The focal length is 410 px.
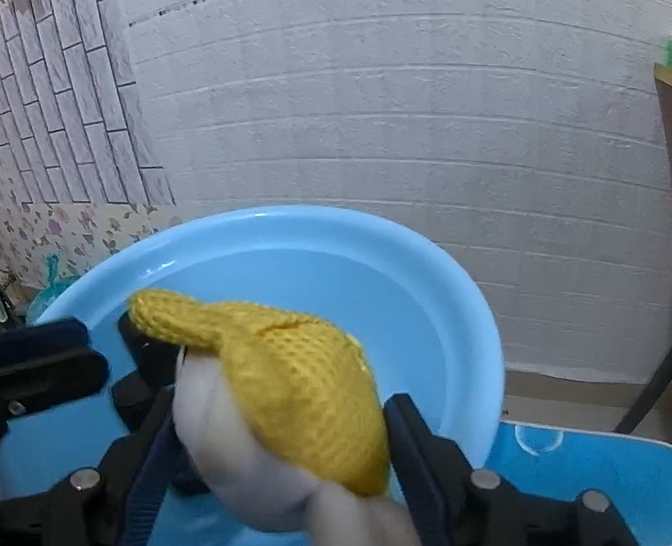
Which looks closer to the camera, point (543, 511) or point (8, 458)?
point (543, 511)

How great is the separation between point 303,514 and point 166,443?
4.0 cm

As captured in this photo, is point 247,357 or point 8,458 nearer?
point 247,357

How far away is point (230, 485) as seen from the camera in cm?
8.7

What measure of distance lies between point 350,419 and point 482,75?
0.56 meters

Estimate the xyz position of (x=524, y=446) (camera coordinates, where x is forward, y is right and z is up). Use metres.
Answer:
(0.214, 0.120, -0.104)

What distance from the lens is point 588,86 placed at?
0.46 m

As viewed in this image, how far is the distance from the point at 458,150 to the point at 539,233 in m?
0.20

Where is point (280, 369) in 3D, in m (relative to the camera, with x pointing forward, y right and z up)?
(0.094, -0.013, -0.023)

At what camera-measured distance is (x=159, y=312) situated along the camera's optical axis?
0.326 ft

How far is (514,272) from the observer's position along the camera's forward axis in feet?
2.23

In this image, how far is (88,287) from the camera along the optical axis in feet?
0.75

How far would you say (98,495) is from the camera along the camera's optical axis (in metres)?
0.06

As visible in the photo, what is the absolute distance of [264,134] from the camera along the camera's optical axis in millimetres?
662

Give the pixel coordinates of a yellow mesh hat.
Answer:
[289, 410]

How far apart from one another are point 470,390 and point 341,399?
0.235 ft

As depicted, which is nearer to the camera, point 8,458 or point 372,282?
point 8,458

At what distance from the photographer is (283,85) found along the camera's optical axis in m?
0.60
